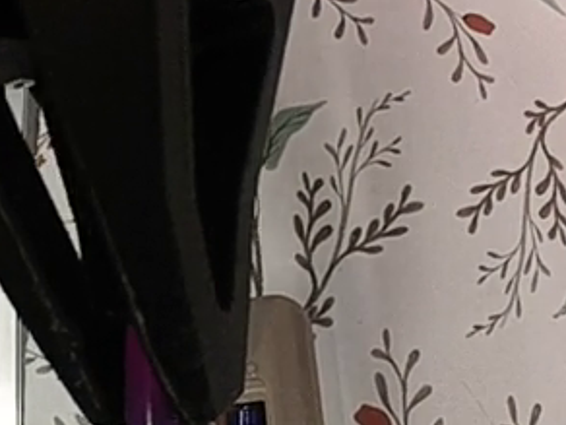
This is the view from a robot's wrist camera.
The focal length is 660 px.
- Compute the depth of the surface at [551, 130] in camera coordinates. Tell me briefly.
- 0.201 meters from the camera.
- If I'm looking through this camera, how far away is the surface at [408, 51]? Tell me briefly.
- 0.213 meters.
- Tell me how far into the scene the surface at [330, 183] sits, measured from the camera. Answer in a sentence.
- The camera is 0.199 meters from the surface at [330, 183].
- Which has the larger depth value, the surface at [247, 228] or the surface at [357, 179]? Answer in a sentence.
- It would be the surface at [357, 179].
